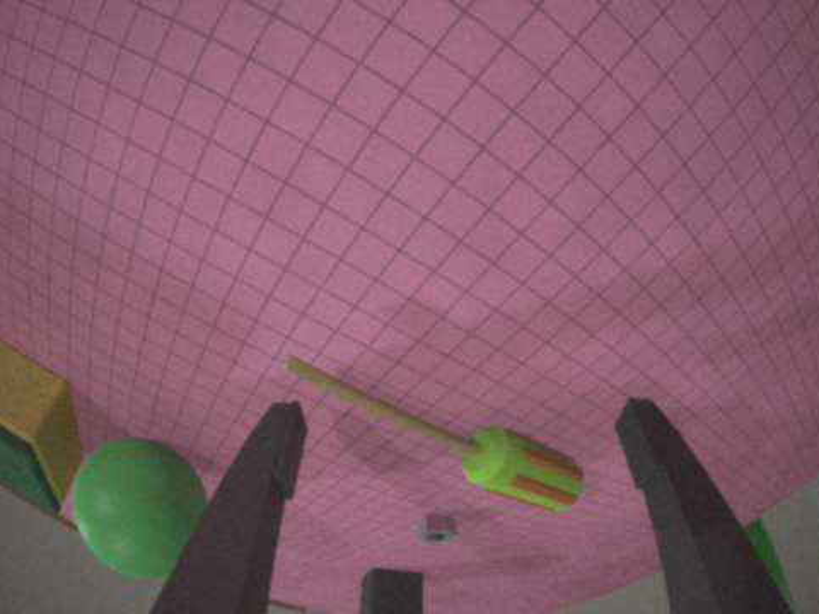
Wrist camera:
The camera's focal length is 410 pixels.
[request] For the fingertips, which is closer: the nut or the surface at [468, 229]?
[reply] surface at [468, 229]
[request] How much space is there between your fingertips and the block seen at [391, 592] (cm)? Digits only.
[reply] 18
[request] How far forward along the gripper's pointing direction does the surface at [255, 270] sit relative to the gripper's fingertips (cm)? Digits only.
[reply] 1
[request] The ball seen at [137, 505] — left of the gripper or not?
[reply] Yes.
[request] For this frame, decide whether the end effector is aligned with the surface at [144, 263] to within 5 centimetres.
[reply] No.
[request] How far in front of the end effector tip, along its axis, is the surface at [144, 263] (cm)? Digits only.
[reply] 1
